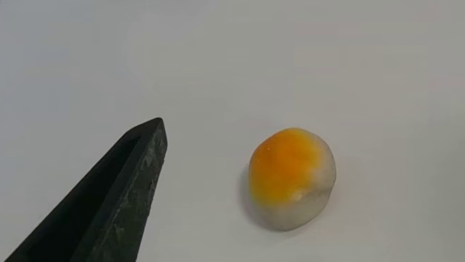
Question: The orange-and-white bun at 291,174: how wide in centimetres?
Answer: 5.7 centimetres

Question: Work out how far the orange-and-white bun at 291,174 is from the camera's viewpoint. Give it in centimetres.
Answer: 26.9 centimetres

